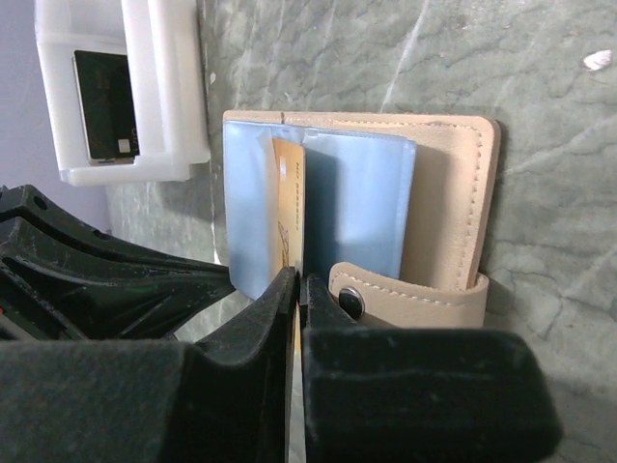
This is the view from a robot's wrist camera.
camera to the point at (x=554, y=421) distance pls 1.2 inches
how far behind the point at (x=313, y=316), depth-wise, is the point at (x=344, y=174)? 1.3 inches
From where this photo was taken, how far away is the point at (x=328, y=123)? 5.5 inches
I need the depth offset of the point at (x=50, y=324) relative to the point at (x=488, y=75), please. 3.1 inches
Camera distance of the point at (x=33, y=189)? 7.1 inches
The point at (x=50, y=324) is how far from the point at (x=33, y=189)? 2.5 inches
